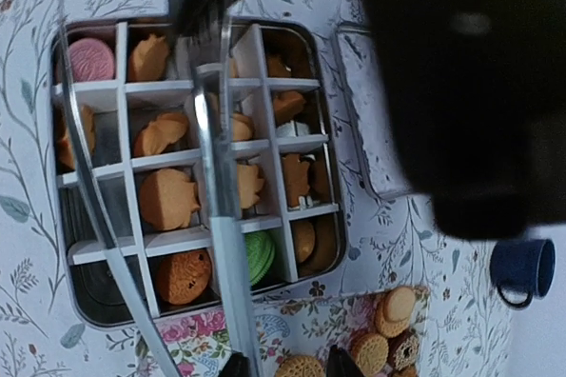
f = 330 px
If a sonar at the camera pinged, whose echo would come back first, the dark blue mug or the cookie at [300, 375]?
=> The cookie
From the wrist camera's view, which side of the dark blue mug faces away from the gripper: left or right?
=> Right
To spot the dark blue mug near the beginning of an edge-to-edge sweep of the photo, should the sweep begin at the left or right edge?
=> Right
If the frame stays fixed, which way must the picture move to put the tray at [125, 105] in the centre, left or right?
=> Right
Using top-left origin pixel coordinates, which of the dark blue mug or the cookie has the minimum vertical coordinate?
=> The dark blue mug
